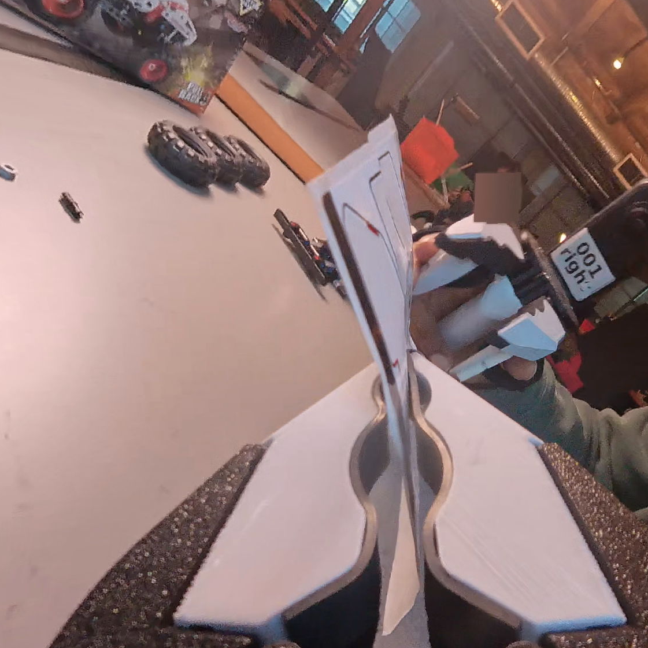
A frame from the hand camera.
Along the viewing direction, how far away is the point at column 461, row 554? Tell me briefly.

Roughly 0.07 m.

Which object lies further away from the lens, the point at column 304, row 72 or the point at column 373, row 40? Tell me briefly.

The more distant is the point at column 304, row 72.

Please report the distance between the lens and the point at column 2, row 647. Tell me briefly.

The depth is 0.13 m.

